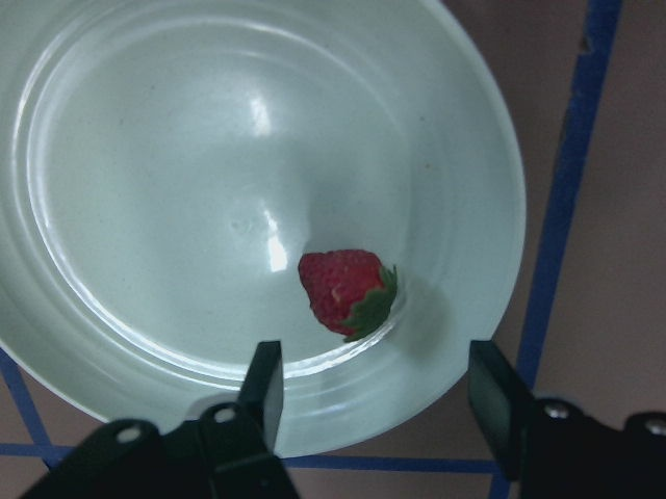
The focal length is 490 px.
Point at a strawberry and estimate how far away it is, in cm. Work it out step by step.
Location: (350, 288)
Edges: (345, 249), (354, 340)
Size in pixels = √((354 − 345)² + (340 − 249)²) = 91 px
Real size ≈ 3.3 cm
Distance = focal length × real size / size in pixels = 490 × 3.3 / 91 = 17.8 cm
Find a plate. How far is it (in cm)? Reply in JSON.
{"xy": [193, 145], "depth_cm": 16.4}
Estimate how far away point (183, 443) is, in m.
0.099
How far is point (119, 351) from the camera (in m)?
0.203
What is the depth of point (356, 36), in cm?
13.9
